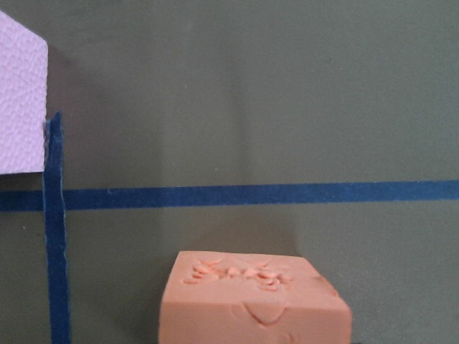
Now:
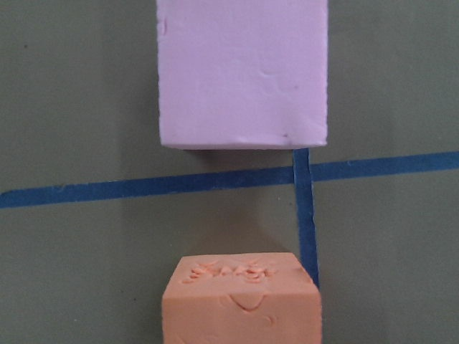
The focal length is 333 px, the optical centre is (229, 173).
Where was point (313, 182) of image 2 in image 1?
[66, 211]
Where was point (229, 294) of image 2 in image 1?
moved
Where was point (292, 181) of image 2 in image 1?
[41, 208]
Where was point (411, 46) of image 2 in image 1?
[186, 63]
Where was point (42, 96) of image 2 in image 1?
out of view
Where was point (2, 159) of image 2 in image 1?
out of view
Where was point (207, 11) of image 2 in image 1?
out of view
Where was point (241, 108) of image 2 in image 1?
out of view
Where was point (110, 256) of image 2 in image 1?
out of view
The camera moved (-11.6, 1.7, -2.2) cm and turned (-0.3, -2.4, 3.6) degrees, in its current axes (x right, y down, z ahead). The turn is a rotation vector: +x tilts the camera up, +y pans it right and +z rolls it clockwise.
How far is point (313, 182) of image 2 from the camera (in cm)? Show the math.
Match in image 1: (66, 211)
Lens distortion: small
Without the rotation = (66, 211) rotated by (0.3, 2.4, -3.6) degrees = (86, 218)
Shift in x = 86 − 313 = -227 px
Pixels from centre = 86 − 229 = -143 px
Depth = (focal length × move right − pixels from centre × move ahead) ÷ shift = (333 × (-11.6) − (-143) × (-2.2)) ÷ (-227) = (-3862.8 − 314.6) ÷ (-227) = -4177.4 ÷ (-227) = 18.4 cm
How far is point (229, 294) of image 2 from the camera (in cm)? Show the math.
Match in image 1: it moved, so can't triangulate
Depth ≈ 11.9 cm
